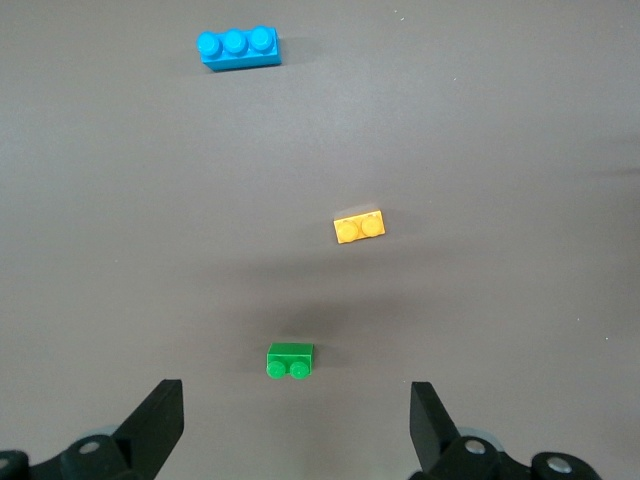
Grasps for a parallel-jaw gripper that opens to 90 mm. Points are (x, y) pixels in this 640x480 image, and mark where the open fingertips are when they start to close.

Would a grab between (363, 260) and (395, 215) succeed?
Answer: No

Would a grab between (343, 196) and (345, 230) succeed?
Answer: No

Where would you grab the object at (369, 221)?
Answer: [[354, 206], [362, 242]]

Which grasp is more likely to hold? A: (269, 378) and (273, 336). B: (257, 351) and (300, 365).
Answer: A

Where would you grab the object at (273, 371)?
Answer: [[290, 335], [293, 381]]

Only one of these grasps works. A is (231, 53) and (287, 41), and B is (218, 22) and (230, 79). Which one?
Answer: B

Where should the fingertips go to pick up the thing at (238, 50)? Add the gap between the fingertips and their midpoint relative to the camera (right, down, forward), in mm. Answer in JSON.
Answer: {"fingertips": [[232, 18], [251, 81]], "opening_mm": 77, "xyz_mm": [-101, -242, 480]}

